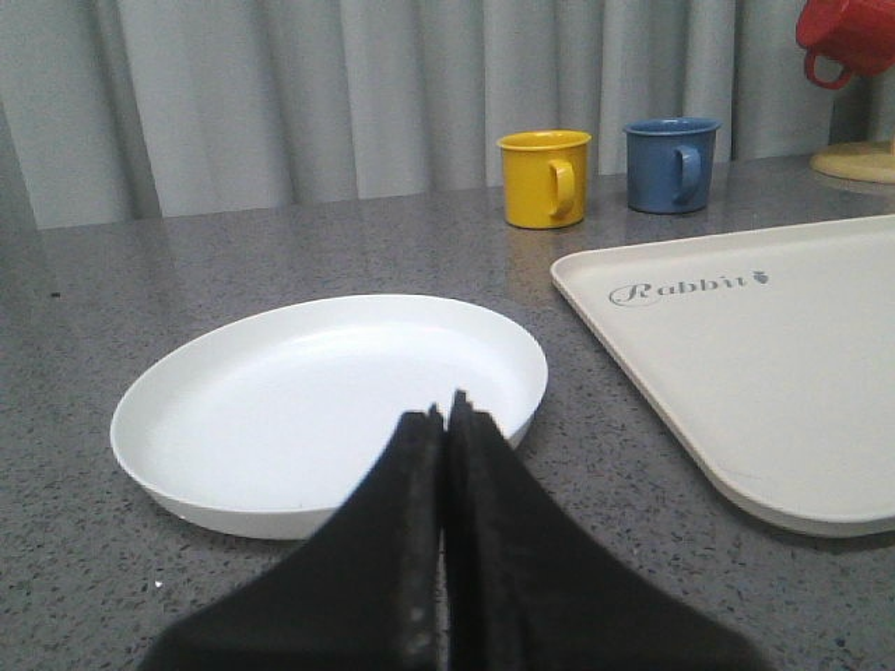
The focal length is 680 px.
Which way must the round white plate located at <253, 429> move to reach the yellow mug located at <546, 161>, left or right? Right
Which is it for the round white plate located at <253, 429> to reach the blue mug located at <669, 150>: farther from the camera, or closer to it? Farther
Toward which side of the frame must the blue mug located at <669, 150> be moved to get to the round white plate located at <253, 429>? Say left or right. Left
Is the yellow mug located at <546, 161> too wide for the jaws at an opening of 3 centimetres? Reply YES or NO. YES
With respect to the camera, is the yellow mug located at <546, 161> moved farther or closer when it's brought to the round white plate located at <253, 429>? Closer
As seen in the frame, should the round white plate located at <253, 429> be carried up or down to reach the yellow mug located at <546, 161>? Up
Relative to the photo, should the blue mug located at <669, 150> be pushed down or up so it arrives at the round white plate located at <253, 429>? Down
